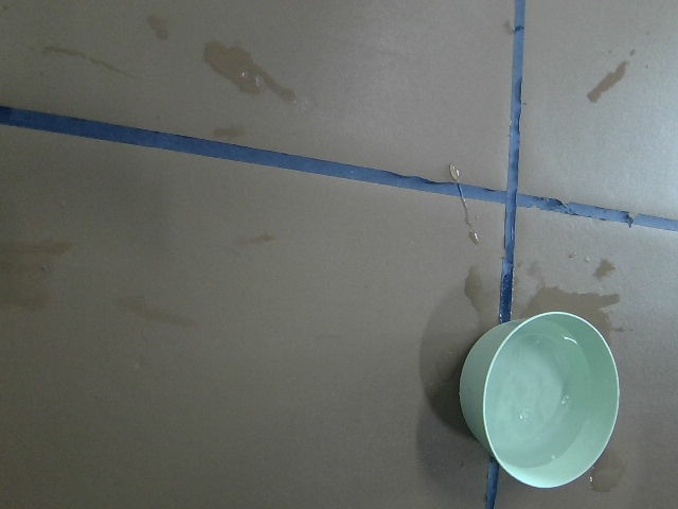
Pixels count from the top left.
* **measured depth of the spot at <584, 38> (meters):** 0.413
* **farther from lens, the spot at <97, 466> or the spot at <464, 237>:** spot at <464, 237>
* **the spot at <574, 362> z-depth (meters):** 0.377
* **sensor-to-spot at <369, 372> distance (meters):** 0.339
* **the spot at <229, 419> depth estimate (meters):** 0.306
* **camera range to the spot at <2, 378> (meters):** 0.265
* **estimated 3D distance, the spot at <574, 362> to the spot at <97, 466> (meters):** 0.334
